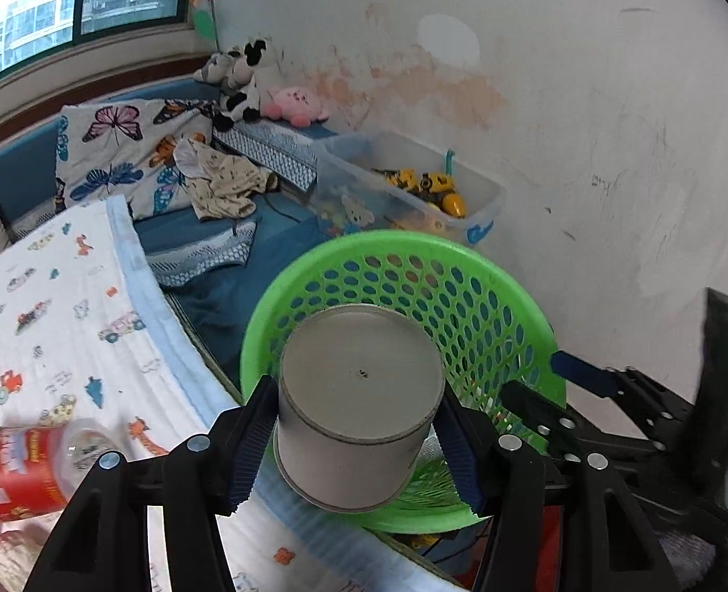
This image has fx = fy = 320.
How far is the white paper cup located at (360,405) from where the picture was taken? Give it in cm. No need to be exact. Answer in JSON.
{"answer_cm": 9}
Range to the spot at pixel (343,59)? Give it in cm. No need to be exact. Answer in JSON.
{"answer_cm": 83}
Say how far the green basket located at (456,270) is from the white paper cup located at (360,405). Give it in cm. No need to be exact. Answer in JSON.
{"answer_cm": 26}
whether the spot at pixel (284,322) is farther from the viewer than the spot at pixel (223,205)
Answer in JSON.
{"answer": false}
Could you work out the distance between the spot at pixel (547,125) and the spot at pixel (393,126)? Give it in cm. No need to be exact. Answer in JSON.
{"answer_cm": 46}
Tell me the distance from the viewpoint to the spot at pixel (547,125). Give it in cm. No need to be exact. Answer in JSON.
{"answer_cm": 59}
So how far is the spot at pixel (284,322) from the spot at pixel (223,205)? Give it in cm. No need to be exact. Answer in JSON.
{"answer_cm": 73}
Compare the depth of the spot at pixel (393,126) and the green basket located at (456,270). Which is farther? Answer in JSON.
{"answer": "spot at pixel (393,126)"}
